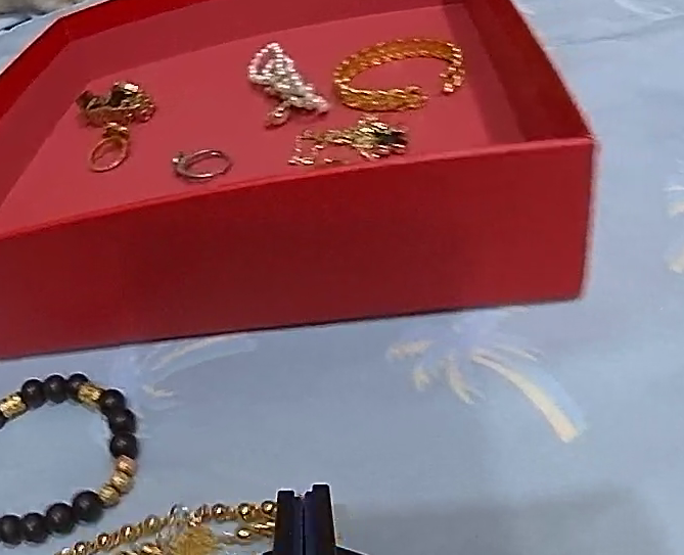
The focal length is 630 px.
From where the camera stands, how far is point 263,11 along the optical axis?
34.0 centimetres

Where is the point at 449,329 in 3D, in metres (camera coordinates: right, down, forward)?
(0.029, 0.014, 0.166)

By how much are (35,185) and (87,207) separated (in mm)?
52

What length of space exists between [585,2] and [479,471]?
0.282 meters

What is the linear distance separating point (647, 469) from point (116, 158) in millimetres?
252

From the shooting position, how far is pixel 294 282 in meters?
0.165

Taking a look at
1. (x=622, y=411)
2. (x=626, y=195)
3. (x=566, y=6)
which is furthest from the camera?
(x=566, y=6)

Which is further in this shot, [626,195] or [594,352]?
[626,195]

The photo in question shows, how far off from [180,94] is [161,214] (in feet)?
0.617

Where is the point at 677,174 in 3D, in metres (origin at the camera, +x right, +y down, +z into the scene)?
(0.117, -0.039, 0.197)

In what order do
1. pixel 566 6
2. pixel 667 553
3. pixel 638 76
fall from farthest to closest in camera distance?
pixel 566 6 > pixel 638 76 > pixel 667 553

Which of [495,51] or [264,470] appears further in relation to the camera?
[495,51]

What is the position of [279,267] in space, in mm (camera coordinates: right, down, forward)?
(-16, -3, 161)

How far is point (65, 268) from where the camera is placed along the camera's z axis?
0.162m

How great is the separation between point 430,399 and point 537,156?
0.063m

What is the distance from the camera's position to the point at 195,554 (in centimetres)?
13.1

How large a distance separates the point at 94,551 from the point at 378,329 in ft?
0.309

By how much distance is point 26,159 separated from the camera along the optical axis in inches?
11.70

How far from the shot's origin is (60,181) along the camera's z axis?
0.277 meters

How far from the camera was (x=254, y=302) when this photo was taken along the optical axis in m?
0.170

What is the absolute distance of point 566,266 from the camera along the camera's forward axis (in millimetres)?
158

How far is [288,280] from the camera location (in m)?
0.165

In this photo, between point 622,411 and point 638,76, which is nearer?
point 622,411
